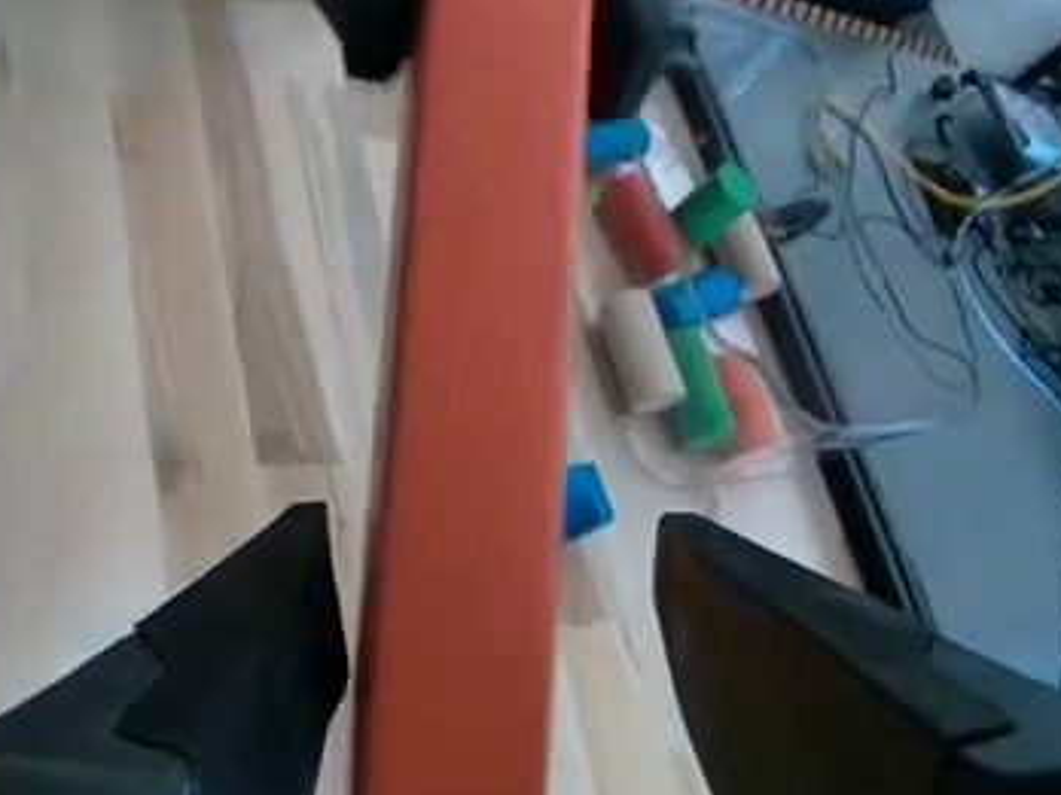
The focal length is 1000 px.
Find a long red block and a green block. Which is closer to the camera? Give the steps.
Long red block: pixel (461, 598), depth ≈ 7.0 cm
Green block: pixel (705, 418), depth ≈ 52.6 cm
Depths: 7.0 < 52.6
Answer: long red block
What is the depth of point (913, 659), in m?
0.07
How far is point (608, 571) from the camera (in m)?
0.48
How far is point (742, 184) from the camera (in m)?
0.58
